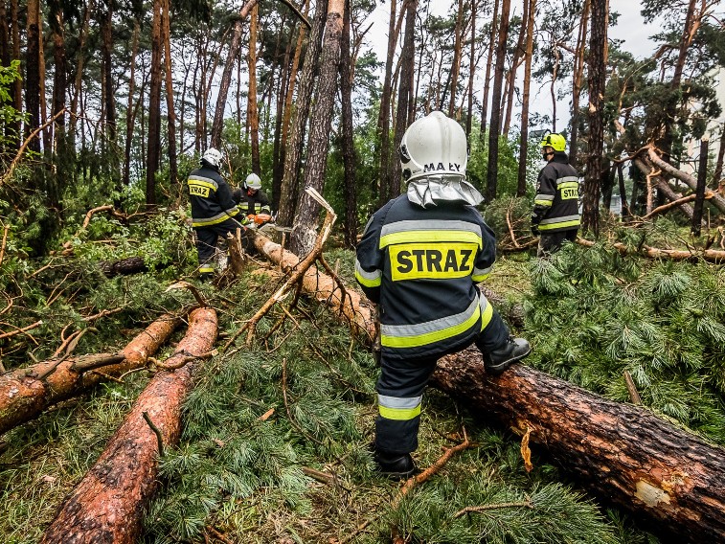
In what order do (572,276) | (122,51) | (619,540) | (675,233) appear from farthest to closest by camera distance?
(122,51), (675,233), (572,276), (619,540)

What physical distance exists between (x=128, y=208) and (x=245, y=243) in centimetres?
236

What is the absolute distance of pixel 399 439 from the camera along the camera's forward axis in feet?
7.07

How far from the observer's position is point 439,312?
2.14m

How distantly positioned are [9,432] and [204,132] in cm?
2081

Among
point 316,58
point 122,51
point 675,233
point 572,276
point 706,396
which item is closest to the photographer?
point 706,396

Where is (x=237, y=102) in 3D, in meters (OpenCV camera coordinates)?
(-7.60, -10.31, 24.58)

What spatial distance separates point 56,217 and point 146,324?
1577mm

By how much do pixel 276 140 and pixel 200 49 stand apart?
13.9 m

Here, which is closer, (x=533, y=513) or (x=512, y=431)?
(x=533, y=513)

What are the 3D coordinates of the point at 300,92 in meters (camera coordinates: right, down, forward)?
(-1.16, -3.35, 7.54)

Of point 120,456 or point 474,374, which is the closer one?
point 120,456

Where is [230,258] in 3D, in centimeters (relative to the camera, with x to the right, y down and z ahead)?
(-176, -19, 541)

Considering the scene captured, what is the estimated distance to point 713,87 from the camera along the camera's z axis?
1547 centimetres

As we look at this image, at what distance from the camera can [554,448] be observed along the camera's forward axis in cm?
218

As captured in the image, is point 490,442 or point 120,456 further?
point 490,442

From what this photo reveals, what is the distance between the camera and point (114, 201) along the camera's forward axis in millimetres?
6980

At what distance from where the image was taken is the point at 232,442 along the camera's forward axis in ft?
7.42

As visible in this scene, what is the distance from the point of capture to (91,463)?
2.28 m

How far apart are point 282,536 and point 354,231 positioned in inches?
311

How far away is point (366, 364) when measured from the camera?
338 centimetres

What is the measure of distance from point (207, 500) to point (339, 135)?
43.4 ft

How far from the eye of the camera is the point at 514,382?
244 centimetres
